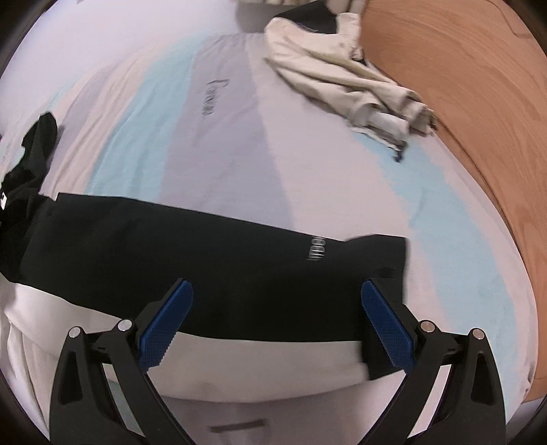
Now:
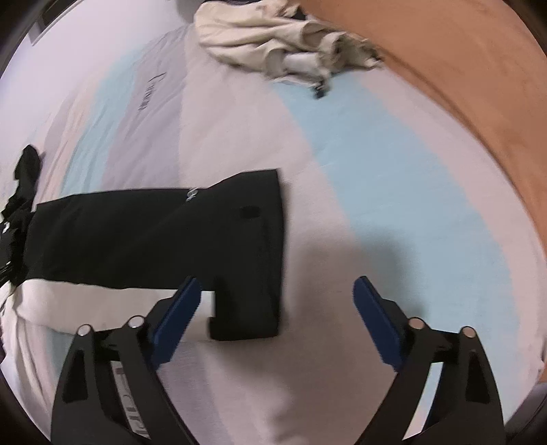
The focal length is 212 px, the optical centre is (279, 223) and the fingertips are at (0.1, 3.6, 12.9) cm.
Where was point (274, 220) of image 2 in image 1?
[401, 281]
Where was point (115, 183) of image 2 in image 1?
[188, 200]
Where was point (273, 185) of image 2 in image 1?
[401, 250]
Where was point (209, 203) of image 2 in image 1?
[347, 259]
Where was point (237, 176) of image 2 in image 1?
[372, 237]
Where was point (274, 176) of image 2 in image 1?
[404, 244]
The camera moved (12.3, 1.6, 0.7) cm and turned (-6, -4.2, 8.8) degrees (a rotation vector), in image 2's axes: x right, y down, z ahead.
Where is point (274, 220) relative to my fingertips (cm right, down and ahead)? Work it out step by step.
In image 1: (401, 281)
Lens distortion: too large to triangulate
Estimated depth ~ 14.6 cm
Right of the camera = (x - centre x) * depth / focal length = (274 - 279) * 14.6 / 212 = -0.3 cm
Down from the camera = (y - centre y) * depth / focal length = (220 - 223) * 14.6 / 212 = -0.2 cm
Offset = (right, down, depth) - fingertips = (-0.3, -0.2, 14.6) - (0.1, 3.6, 12.9) = (-0.4, -3.8, 1.7) cm
Is that point where the fingertips would close? no
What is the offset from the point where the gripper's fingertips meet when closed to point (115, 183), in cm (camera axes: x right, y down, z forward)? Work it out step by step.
In image 1: (188, 200)
Lens distortion: too large to triangulate
Estimated depth ~ 20.3 cm
Right of the camera ~ -20.6 cm
Down from the camera ~ -4.9 cm
Offset = (right, down, depth) - fingertips = (-20.6, -4.9, 20.3) - (0.1, 3.6, 12.9) = (-20.7, -8.5, 7.4) cm
Is that point where the fingertips would close? no
